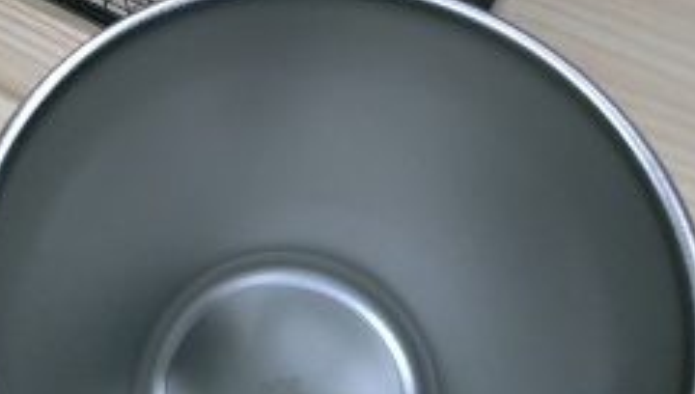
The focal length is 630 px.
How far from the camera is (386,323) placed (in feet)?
0.339

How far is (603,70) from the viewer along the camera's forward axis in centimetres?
28.3

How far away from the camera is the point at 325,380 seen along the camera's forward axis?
0.328 feet

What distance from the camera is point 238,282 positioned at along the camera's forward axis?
0.103 metres

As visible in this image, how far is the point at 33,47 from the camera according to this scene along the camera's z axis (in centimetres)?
25.8

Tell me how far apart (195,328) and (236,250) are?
0.047 ft

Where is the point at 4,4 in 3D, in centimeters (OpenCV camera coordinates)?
(-15.7, -8.9, 26.8)

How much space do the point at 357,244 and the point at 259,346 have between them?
2.3cm

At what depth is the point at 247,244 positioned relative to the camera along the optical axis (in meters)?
0.101

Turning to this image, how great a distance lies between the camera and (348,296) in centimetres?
10.4

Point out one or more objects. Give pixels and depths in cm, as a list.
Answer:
- steel cup [334, 270]: 10.5 cm

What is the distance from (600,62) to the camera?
0.936 ft

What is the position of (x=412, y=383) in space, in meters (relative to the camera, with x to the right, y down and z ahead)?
(0.010, 0.029, 0.100)

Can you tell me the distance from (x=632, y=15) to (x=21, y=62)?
27.0 cm
